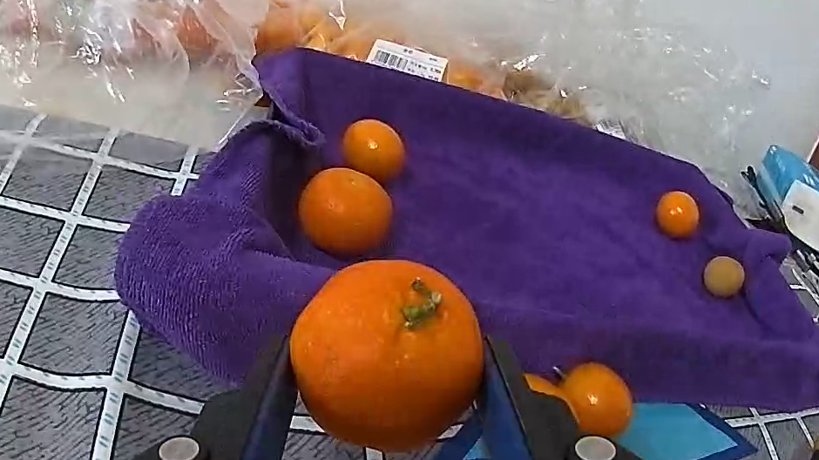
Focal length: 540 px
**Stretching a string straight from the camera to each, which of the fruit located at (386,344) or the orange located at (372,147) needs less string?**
the fruit

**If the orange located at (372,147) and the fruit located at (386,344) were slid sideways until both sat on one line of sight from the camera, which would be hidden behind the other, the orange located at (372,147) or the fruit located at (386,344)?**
the orange

